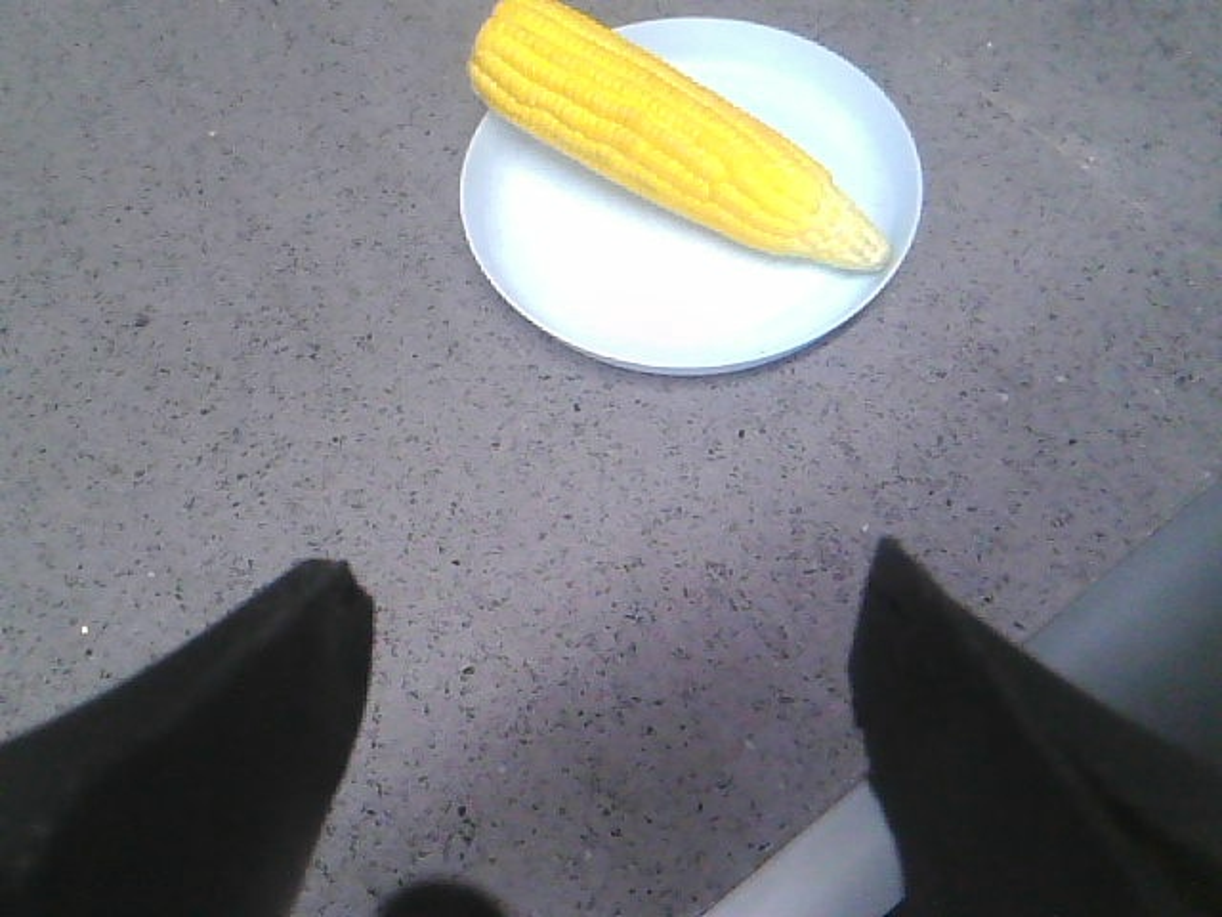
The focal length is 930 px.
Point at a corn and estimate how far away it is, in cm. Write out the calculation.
Location: (554, 71)
Edges: (651, 201), (713, 94)
Span in pixels = sqrt((713 - 651)**2 + (201 - 94)**2) = 124 px
True span ~ 4.6 cm
Distance from the camera = focal length * true span / span in pixels = 930 * 4.6 / 124 = 34.5 cm
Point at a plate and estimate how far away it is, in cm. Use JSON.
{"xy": [638, 287], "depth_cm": 36.8}
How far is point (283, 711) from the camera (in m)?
0.094
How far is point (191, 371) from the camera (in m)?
0.366
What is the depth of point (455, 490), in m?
0.334
